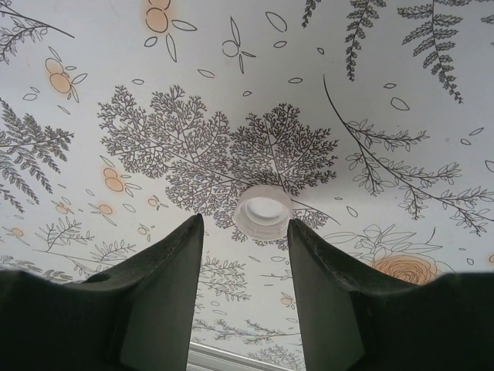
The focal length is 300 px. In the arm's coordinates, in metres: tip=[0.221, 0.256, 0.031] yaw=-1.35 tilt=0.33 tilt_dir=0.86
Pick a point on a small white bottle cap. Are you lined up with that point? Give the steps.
Small white bottle cap: at (265, 209)
Spot straight below the gripper: (251, 204)
Error right in the picture ≈ 0.007 m
Error up in the picture ≈ -0.004 m
Picture right, in the arm's axes = (cos(yaw), sin(yaw)) = (cos(-1.35), sin(-1.35)) = (0.219, -0.976)
Picture up, in the arm's axes = (-sin(yaw), cos(yaw)) = (0.976, 0.219)
Move = error right * picture right + error up * picture up = 0.007 * (0.219, -0.976) + (-0.004) * (0.976, 0.219) = (-0.002, -0.008) m
New position = tip + move = (0.221, 0.256) + (-0.002, -0.008) = (0.219, 0.248) m
Distance to move = sqrt((-0.002)^2 + (-0.008)^2) = 0.008 m
Lined up (within 0.02 m)? 0.008 < 0.02, so yes
